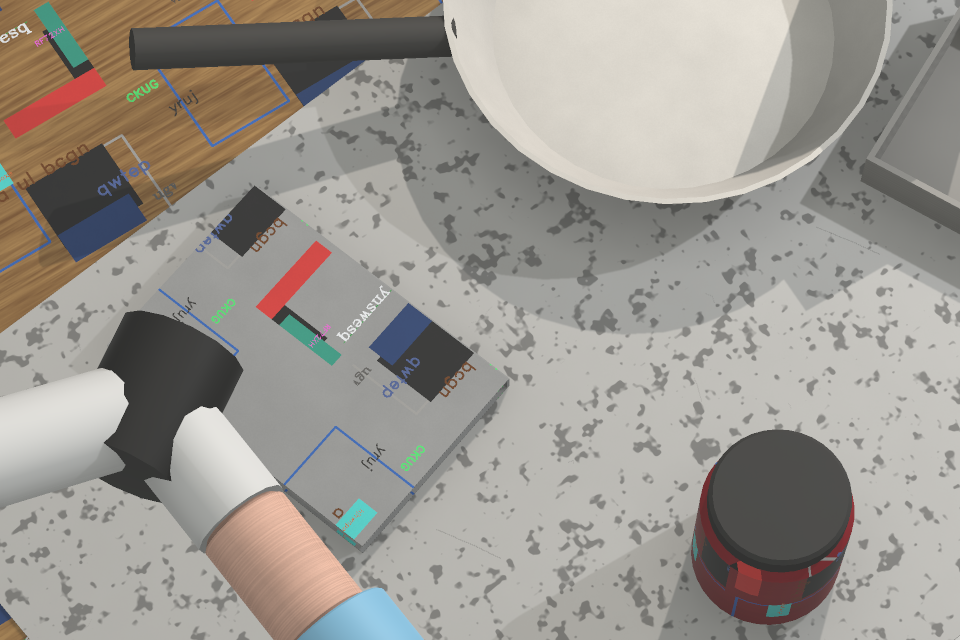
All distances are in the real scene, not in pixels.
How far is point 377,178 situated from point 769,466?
0.294 meters

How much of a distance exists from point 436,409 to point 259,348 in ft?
0.323

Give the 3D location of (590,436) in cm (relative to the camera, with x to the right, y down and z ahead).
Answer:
(5.7, 6.1, 184.5)

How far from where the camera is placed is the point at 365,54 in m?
1.877

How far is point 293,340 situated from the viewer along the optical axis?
1851 mm

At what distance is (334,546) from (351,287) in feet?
0.459

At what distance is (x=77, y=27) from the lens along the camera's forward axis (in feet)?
6.344

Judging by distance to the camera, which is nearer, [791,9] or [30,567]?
[30,567]

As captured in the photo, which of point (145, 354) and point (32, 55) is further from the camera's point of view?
point (32, 55)

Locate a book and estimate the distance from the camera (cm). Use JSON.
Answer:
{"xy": [328, 366], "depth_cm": 184.6}

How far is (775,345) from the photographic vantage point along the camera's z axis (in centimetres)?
186.4

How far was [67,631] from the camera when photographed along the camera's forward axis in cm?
180.3

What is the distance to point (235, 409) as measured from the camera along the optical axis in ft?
6.026

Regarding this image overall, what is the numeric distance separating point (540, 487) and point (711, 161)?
20.6 cm

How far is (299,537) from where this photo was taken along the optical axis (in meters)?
1.637

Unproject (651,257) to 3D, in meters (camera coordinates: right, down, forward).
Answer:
(0.091, -0.033, 1.883)

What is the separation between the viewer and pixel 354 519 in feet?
5.953

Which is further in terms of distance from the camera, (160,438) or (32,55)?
(32,55)
